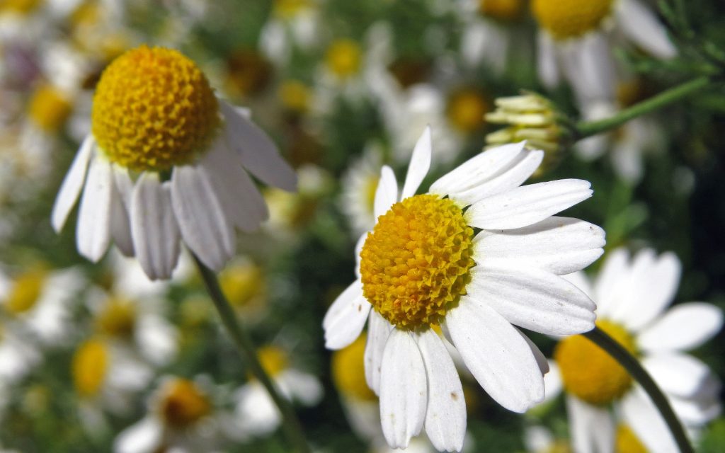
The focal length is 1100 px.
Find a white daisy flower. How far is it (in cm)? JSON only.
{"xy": [464, 287], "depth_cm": 7.1}
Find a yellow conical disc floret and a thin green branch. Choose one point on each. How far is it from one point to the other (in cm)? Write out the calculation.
Yellow conical disc floret: pixel (417, 261), depth: about 7.2 cm
Thin green branch: pixel (643, 382), depth: about 7.1 cm
Gap in the image plane: about 1.7 cm
Depth gap = 7.2 - 7.1 = 0.1 cm
Distance = sqrt(gap in the image plane^2 + depth gap^2) = sqrt(1.7^2 + 0.1^2) = 1.7 cm
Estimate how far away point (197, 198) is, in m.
0.085
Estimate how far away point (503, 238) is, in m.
0.070
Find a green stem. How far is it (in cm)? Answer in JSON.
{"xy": [639, 108], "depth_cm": 8.3}
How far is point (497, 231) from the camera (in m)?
0.070
